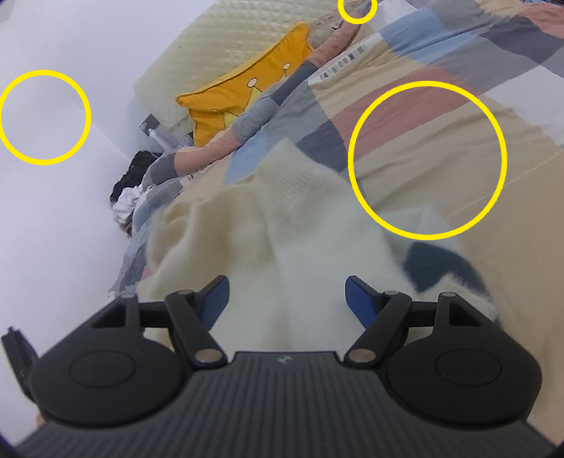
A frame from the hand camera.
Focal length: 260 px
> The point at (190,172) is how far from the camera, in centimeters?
84.1cm
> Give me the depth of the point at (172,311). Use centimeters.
7.7cm
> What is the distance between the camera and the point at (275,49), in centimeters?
88.1cm
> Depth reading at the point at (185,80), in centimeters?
108.8cm
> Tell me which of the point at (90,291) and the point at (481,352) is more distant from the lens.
the point at (90,291)
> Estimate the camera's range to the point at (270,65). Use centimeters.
89.0cm
